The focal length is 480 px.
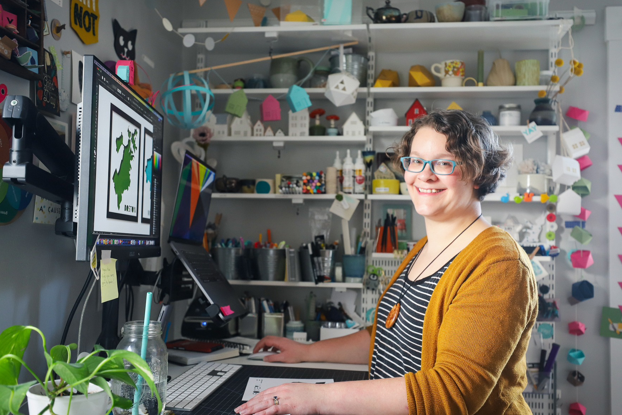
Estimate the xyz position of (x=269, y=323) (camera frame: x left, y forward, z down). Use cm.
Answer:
(19, 215, 53)

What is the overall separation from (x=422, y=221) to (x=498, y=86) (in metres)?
0.74

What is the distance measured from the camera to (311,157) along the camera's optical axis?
8.15 feet

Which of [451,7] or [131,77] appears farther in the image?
[451,7]

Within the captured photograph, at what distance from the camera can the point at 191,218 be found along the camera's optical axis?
1.70 meters

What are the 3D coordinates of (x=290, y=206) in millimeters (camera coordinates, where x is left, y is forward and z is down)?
(104, 2476, -5)

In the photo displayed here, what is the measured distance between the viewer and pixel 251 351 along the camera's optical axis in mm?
1651

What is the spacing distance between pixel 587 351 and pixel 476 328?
1.72 meters

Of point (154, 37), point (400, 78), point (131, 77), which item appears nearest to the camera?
point (131, 77)

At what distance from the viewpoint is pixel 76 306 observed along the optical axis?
4.22 ft

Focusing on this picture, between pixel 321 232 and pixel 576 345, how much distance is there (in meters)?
1.35

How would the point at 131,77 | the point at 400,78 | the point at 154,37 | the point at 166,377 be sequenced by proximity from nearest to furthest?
the point at 166,377, the point at 131,77, the point at 154,37, the point at 400,78

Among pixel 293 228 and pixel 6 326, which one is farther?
pixel 293 228

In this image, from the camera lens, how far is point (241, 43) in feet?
7.89

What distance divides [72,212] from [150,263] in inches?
31.1

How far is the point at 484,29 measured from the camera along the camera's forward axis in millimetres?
2163

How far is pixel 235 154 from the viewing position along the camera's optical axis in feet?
8.28

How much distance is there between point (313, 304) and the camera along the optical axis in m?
2.28

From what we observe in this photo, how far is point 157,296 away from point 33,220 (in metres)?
0.67

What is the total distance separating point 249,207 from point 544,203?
1.48 metres

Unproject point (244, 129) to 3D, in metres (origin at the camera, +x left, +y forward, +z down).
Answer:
(0.32, 2.32, -0.38)

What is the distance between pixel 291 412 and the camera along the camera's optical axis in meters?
0.97

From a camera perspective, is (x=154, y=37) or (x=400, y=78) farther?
(x=400, y=78)
